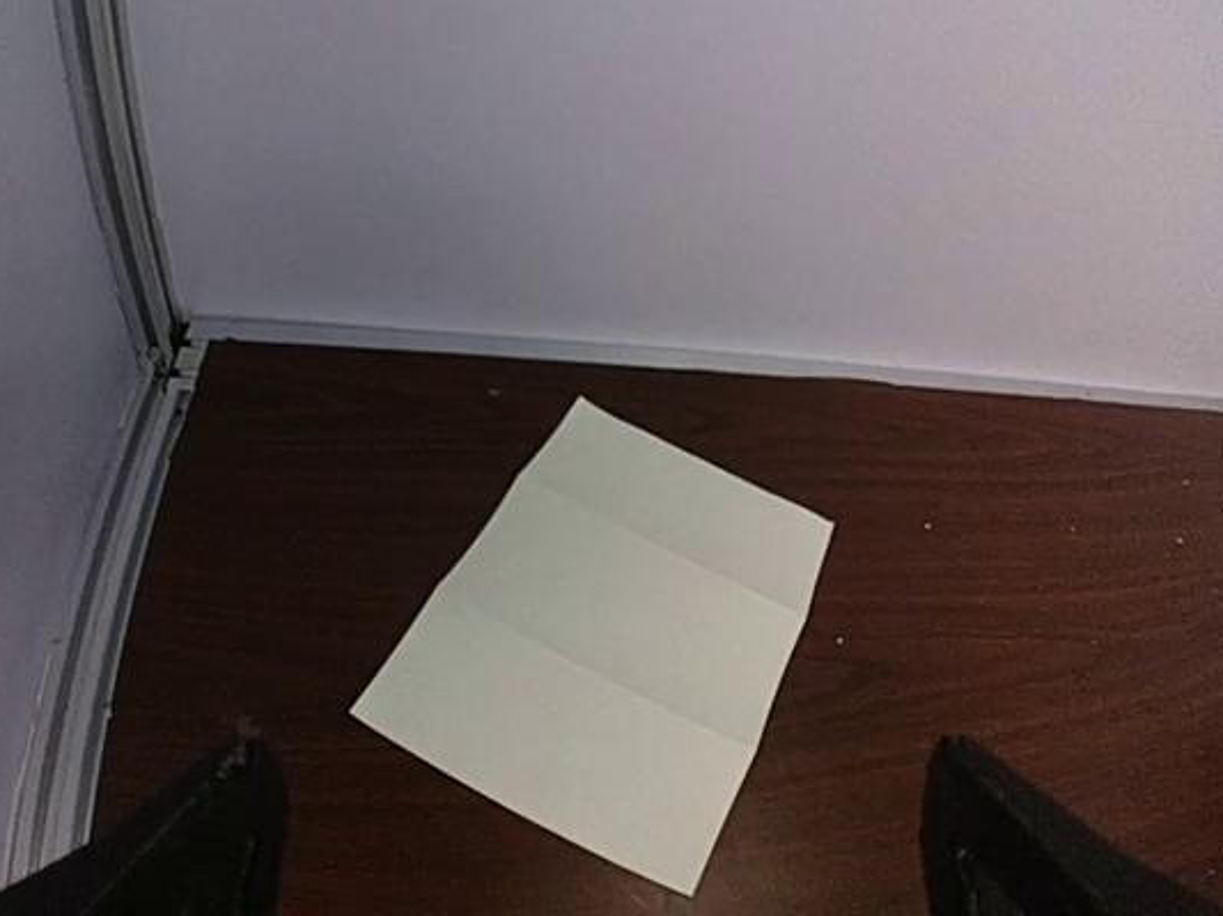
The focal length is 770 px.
> From the camera, how far is the paper near 588,673, in cm? Use a full sentence.
As far as I can tell, the paper near 588,673 is 38.2 cm from the camera.
> With the gripper opened to 10 cm, will the paper near 588,673 fit between the fingers?
No.
